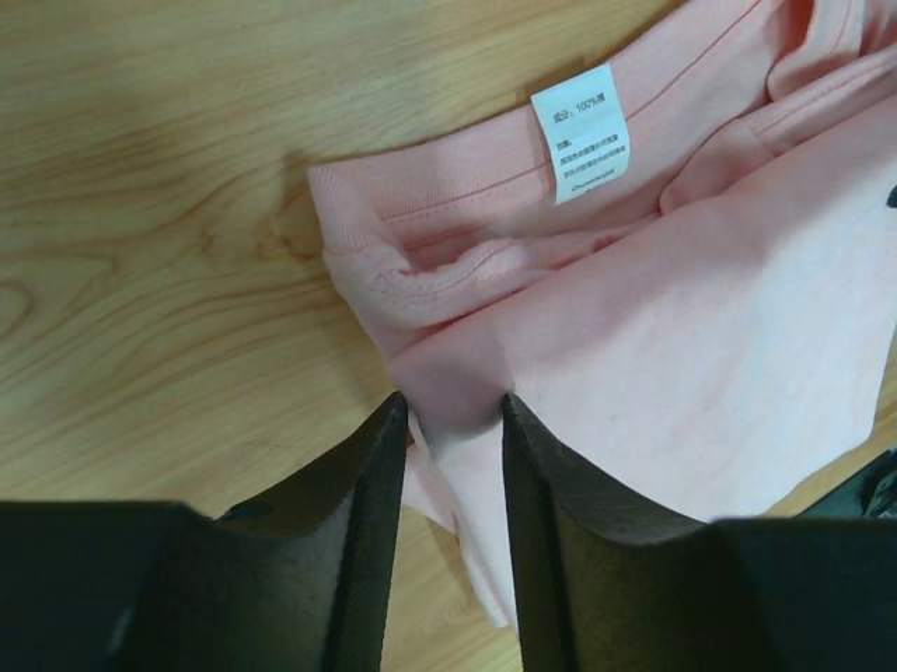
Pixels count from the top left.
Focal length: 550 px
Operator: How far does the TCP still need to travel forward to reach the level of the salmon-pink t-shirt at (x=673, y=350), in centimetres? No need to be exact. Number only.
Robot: 3
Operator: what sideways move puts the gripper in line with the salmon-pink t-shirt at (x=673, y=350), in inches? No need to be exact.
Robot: right 3
